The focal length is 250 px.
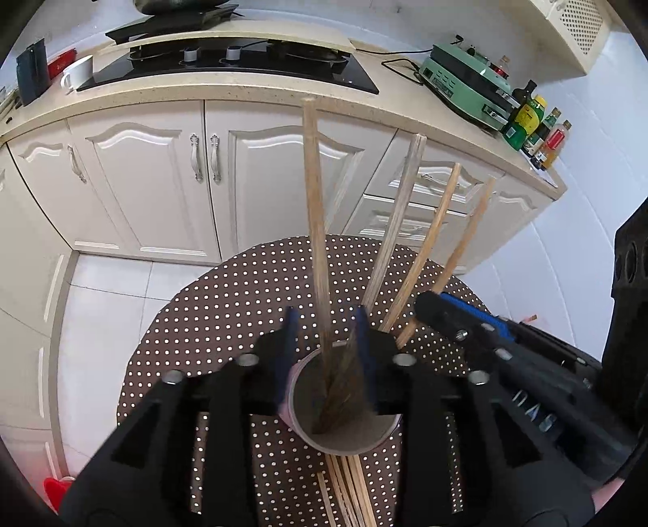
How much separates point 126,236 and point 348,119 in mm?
819

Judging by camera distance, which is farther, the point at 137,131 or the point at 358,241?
the point at 137,131

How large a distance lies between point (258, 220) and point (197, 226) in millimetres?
199

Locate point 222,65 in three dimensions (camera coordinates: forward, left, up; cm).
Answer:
(36.7, 20.4, 37.0)

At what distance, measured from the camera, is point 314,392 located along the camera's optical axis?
6.12 inches

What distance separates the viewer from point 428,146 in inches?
19.64

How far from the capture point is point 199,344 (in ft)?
0.711

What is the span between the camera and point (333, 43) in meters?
0.389

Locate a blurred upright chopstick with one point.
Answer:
[314, 211]

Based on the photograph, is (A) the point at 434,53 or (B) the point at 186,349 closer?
(B) the point at 186,349

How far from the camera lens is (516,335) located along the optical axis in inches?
4.36

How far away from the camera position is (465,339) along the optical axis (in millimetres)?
94

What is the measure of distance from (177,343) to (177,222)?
0.570m

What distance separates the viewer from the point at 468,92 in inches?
19.48

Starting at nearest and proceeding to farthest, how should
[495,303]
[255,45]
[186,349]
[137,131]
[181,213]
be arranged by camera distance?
[186,349] → [137,131] → [255,45] → [181,213] → [495,303]

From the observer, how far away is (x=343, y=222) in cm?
73.4

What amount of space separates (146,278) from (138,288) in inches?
2.20

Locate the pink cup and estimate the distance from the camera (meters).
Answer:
(344, 421), 0.151 meters

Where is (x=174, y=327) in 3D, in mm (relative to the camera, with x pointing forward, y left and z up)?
(217, 156, -80)
